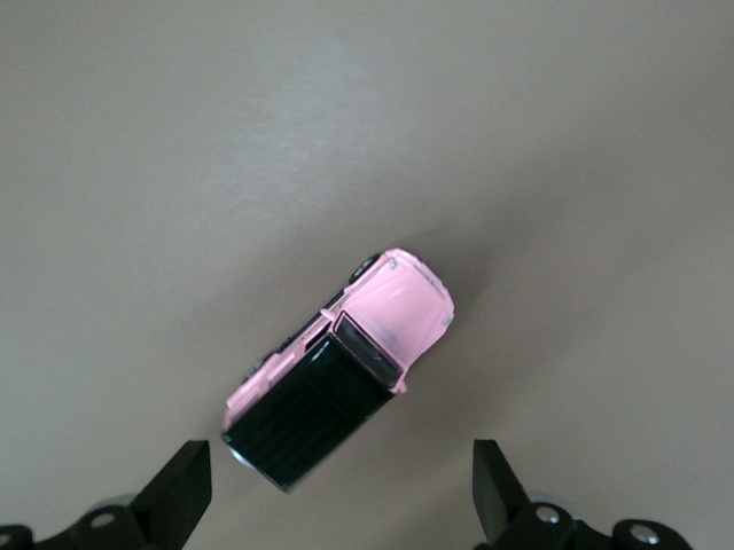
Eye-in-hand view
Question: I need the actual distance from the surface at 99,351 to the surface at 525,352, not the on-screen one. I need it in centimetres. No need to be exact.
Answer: 24cm.

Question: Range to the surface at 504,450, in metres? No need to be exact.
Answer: 0.27m.

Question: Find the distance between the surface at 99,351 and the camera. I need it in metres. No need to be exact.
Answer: 0.24m.

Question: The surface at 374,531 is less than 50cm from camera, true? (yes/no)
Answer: Yes.

